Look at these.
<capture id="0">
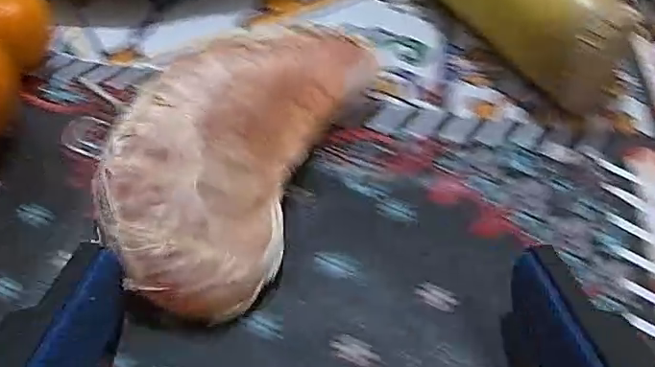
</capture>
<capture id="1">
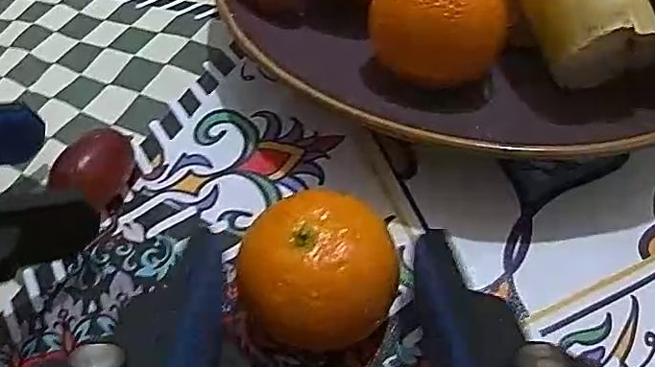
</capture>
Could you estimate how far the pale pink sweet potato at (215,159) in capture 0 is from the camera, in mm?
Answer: 132
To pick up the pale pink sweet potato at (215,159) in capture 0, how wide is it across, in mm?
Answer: 42
